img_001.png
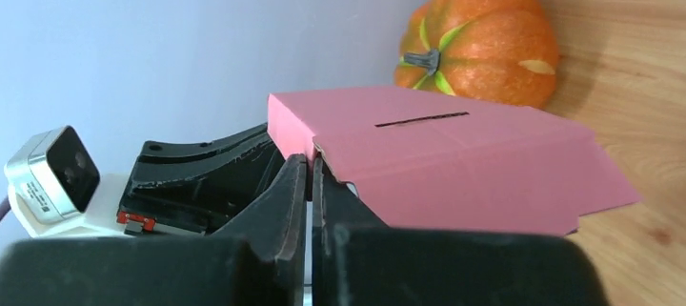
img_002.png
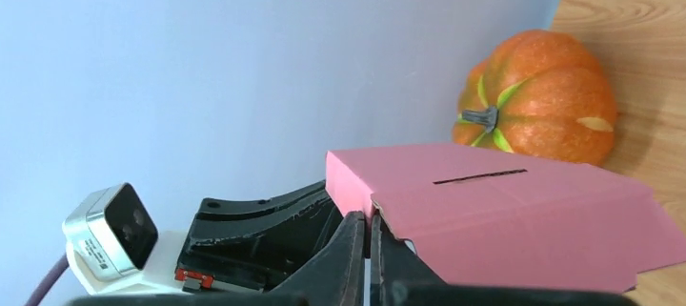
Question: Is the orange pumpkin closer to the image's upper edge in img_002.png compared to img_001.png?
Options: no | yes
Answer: no

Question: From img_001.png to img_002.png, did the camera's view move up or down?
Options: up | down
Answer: up

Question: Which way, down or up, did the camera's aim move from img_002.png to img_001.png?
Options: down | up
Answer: down

